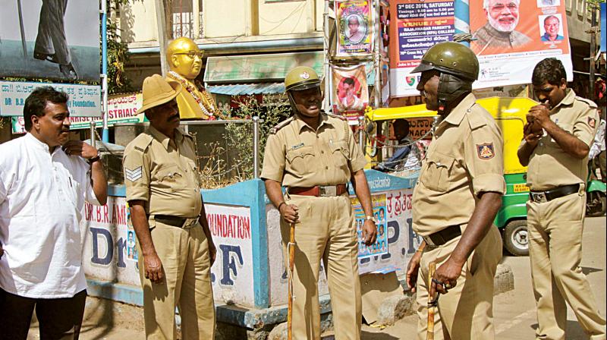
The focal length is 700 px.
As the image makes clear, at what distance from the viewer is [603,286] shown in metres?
1.76

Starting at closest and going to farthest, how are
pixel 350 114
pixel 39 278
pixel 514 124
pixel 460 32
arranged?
pixel 39 278
pixel 460 32
pixel 514 124
pixel 350 114

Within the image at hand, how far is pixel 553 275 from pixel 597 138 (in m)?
9.39

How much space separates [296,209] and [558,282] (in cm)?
211

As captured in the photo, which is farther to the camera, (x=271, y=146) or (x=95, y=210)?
(x=95, y=210)

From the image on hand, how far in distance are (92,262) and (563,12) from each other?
10296 mm

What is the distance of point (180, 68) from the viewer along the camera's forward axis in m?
8.30

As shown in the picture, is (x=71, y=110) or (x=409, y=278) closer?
(x=409, y=278)

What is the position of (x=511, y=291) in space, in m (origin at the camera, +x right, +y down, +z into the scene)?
(2.32, 1.35, 7.85)

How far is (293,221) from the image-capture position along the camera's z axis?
15.8 feet

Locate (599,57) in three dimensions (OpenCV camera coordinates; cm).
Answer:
(789, -300, 1877)

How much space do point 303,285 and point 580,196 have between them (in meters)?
2.21

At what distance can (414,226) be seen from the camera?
13.3ft

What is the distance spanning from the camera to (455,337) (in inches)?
151

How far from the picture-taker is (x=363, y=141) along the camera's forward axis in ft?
45.0

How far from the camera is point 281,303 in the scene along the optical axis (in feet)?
20.0

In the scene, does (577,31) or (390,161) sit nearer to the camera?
(390,161)

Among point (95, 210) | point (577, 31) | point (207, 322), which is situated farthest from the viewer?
point (577, 31)

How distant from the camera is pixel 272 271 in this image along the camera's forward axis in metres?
6.00

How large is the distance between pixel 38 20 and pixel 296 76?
190 inches

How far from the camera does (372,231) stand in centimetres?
504

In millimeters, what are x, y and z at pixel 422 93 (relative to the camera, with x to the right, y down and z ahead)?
(683, -439, 4055)

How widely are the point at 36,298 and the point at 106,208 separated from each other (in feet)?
9.82
